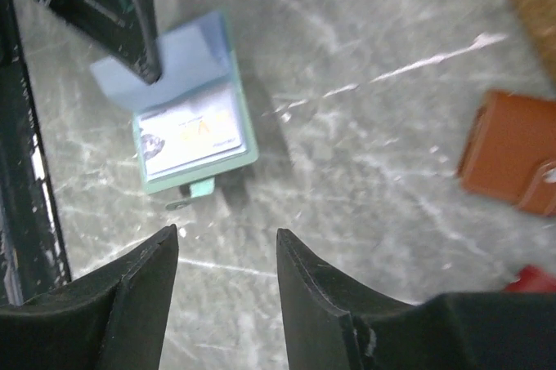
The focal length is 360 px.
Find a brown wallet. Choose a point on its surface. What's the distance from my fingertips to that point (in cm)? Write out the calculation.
Where the fingertips would meet: at (224, 236), depth ≈ 14.9 cm
Brown wallet: at (519, 160), depth ≈ 25.1 cm
Forward = object depth − fingertip depth = 25.1 − 14.9 = 10.2 cm
Right of the fingertips ≈ 20.7 cm
Down from the fingertips ≈ -4.1 cm
Total distance = √(forward² + right² + down²) = √(10.2² + 20.7² + (-4.1)²) = 23.4 cm
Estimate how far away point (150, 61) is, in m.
0.248
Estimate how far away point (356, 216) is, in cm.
29.7
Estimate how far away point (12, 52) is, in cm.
38.6
